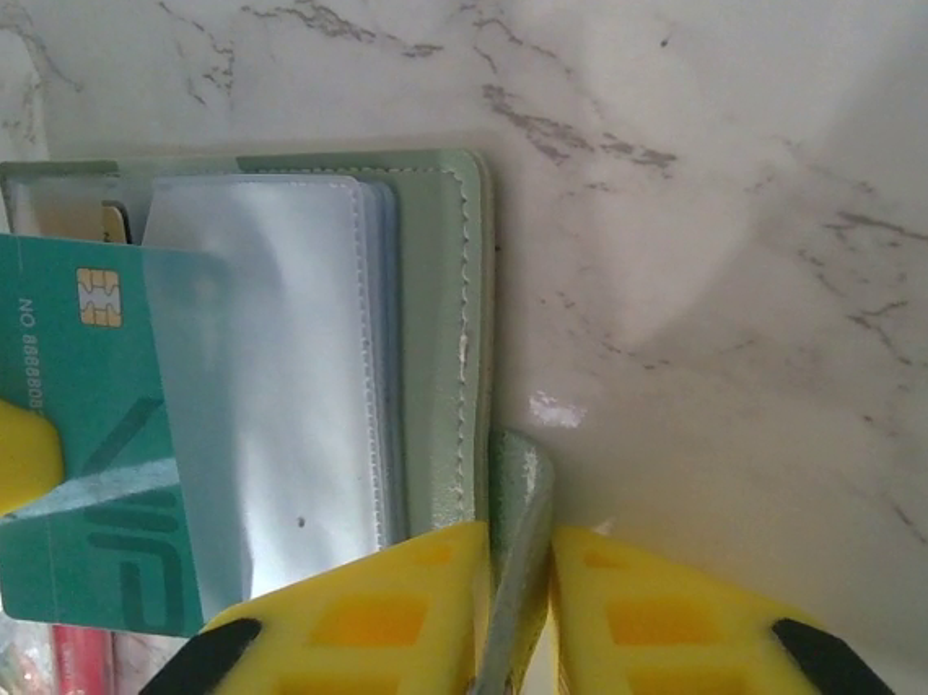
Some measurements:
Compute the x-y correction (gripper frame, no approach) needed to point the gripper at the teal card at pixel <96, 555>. Move 9.0 centimeters to the left and 3.3 centimeters down.
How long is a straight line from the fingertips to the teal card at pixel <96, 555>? Around 10.1 centimeters, I'd say.
